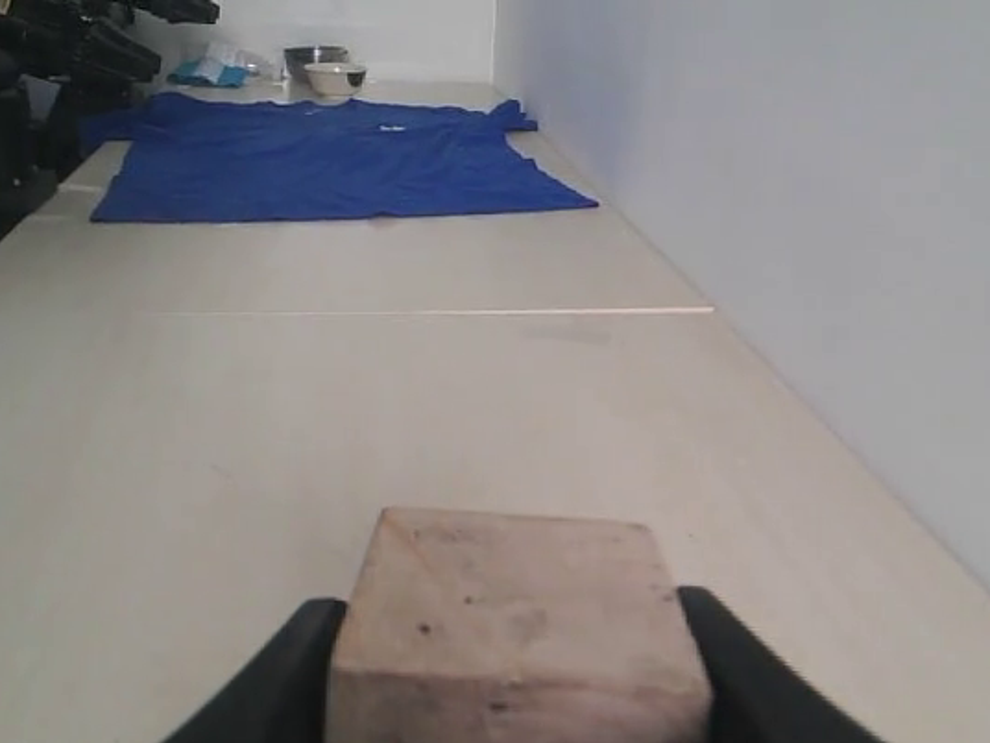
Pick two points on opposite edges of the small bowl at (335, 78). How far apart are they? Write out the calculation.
Real size ≈ 10.6 cm
Edge pixels: (311, 81), (364, 81)
Size in the image = 364 - 311 = 53 px
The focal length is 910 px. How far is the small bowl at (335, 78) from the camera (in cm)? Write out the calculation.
Depth = focal length × real size / size in the image = 910 × 10.6 / 53 = 182.0 cm
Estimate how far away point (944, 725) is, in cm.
42.1
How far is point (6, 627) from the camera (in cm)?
44.4
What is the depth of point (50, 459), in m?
0.578
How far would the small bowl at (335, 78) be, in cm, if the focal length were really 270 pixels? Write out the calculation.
Depth = focal length × real size / size in the image = 270 × 10.6 / 53 = 54.0 cm
